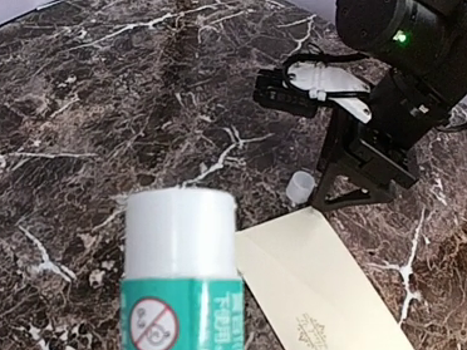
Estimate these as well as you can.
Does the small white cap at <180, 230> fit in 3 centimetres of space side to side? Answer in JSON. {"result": true}
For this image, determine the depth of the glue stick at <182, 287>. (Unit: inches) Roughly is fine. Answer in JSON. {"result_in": 3}
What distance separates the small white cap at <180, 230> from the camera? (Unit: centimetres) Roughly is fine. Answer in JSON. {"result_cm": 7}
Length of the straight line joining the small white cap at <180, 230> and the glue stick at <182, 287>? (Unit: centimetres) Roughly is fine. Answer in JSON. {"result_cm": 1}
